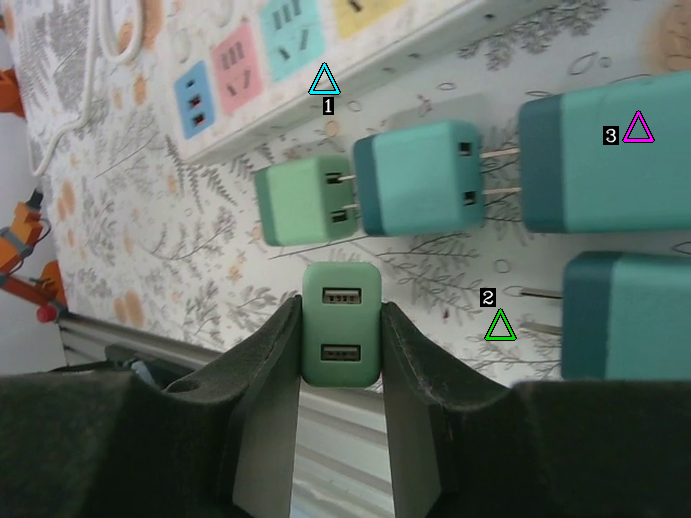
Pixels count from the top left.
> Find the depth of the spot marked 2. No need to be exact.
7 inches
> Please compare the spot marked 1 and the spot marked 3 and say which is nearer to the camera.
The spot marked 3
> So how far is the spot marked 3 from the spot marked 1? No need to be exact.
4 inches
